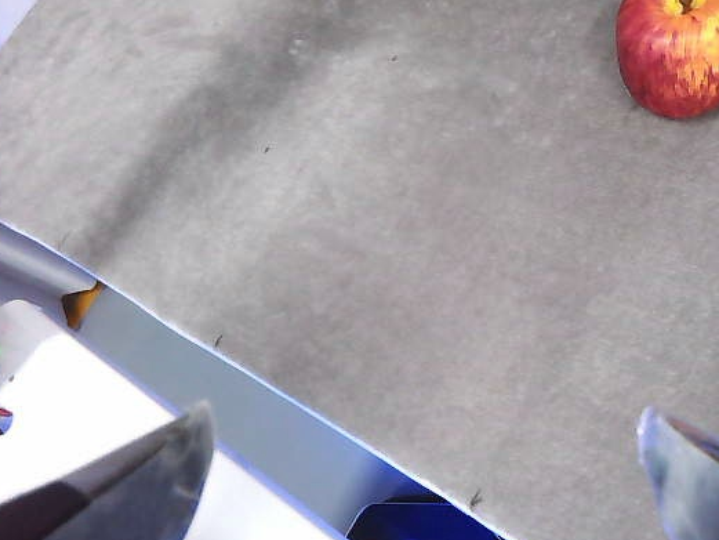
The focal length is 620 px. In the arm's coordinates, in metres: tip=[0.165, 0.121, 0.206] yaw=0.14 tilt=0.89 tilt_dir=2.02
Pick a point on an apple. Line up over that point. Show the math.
Apple: at (686, 26)
Spot straight below the gripper: (572, 534)
Offset right in the picture ≈ 0.087 m
Offset up in the picture ≈ 0.225 m
Picture right, in the arm's axes = (cos(yaw), sin(yaw)) = (cos(0.14), sin(0.14)) = (0.990, 0.140)
Picture up, in the arm's axes = (-sin(yaw), cos(yaw)) = (-0.140, 0.990)
Move = offset right × picture right + offset up × picture up = 0.087 × (0.990, 0.140) + 0.225 × (-0.140, 0.990) = (0.055, 0.235) m
New position = tip + move = (0.165, 0.121) + (0.055, 0.235) = (0.220, 0.356) m
Distance to move = √(0.055² + 0.235²) = 0.241 m
Lined up before the move (within 0.02 m)? 0.241 ≥ 0.02, so no
